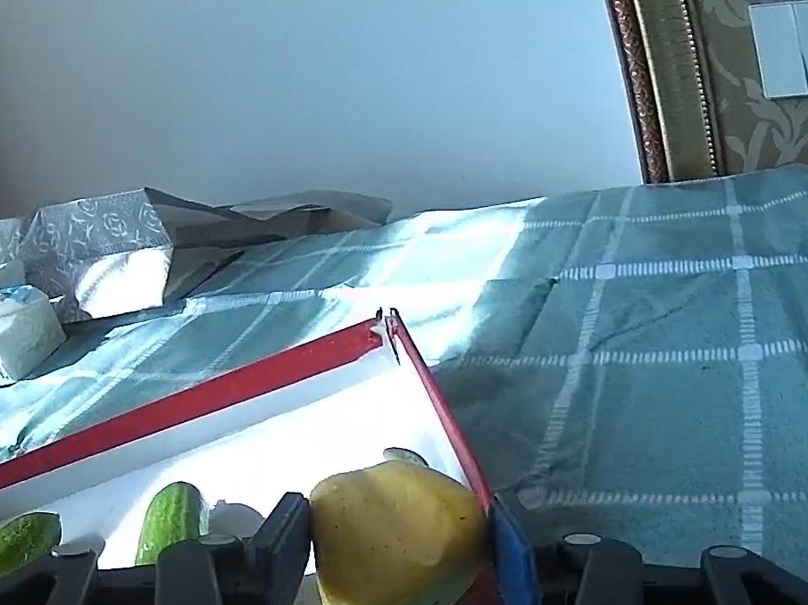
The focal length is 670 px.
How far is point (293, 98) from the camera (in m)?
0.779
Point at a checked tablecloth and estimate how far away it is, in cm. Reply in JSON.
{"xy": [762, 424], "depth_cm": 25.3}
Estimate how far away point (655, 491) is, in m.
0.241
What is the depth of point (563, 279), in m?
0.425
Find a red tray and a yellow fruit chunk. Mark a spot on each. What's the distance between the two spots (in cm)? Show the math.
Red tray: at (131, 432), depth ~ 35.8 cm
Yellow fruit chunk: at (395, 571), depth ~ 11.9 cm
Gap across the image ~ 15.1 cm
Depth gap = 35.8 - 11.9 = 23.9 cm
Distance = sqrt(gap across the image**2 + depth gap**2) = sqrt(15.1**2 + 23.9**2) = 28.3 cm
